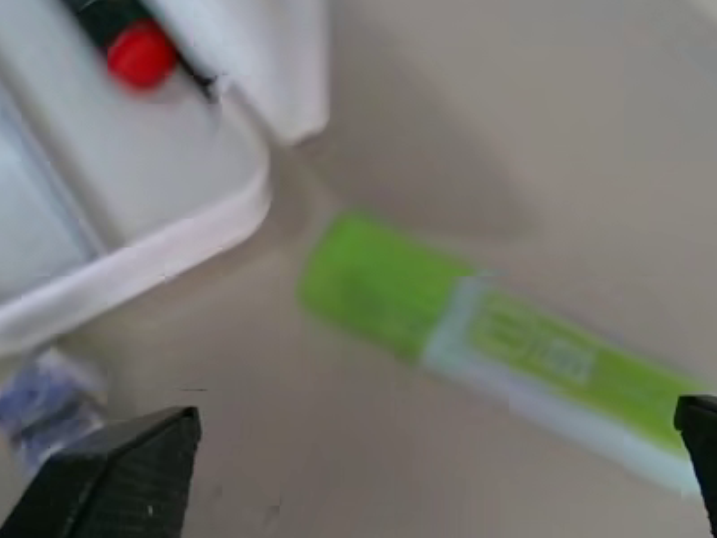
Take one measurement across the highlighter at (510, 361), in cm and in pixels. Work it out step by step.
Real size ≈ 2.1 cm
Endpoints: (494, 395), (535, 311)
Size in the image = √((535 - 494)² + (395 - 311)²) = 93 px
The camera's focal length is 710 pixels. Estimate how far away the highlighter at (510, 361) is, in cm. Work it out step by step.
Distance from the camera = focal length · real size / size in the image = 710 · 2.1 / 93 = 16.0 cm
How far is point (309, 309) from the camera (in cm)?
16.4
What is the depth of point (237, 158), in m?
0.174
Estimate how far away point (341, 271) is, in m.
0.158
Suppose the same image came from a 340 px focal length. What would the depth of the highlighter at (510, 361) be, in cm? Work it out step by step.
Distance from the camera = focal length · real size / size in the image = 340 · 2.1 / 93 = 7.7 cm
